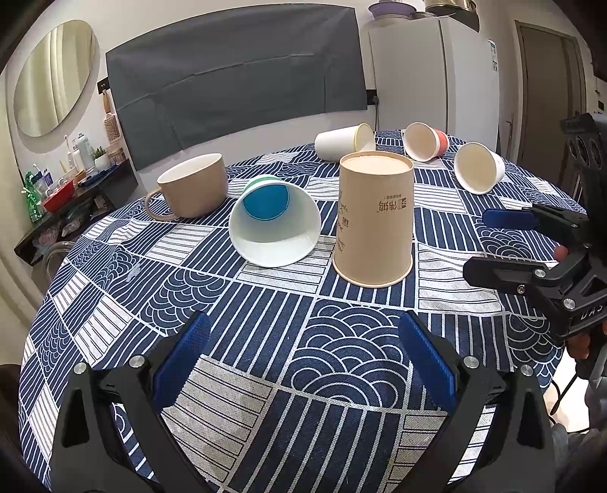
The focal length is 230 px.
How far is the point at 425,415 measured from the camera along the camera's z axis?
89 millimetres

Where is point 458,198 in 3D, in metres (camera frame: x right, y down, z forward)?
(0.209, -0.065, 0.258)

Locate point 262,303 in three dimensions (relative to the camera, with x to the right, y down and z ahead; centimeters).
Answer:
(-3.1, 4.3, 17.3)

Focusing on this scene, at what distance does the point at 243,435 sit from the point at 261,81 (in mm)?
1075

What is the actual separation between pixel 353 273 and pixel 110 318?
0.782 ft

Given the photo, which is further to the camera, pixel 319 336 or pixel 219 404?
pixel 319 336

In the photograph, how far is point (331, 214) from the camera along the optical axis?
0.846ft

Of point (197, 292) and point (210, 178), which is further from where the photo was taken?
point (210, 178)

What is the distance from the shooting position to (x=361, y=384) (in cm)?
11.4

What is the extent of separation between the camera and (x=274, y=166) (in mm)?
424

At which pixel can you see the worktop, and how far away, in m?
(341, 341), 0.139 m

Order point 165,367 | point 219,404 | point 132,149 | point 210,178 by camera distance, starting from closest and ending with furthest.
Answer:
point 165,367
point 219,404
point 210,178
point 132,149

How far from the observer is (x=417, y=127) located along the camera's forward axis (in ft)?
1.145

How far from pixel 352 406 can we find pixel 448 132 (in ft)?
3.263

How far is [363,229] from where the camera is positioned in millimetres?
149

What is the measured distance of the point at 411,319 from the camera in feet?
0.315

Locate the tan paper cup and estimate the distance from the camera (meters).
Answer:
(373, 216), 0.141 meters

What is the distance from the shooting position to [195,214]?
0.286m

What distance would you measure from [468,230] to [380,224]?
14.6cm

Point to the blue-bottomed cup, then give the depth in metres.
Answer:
(275,231), 0.241 metres
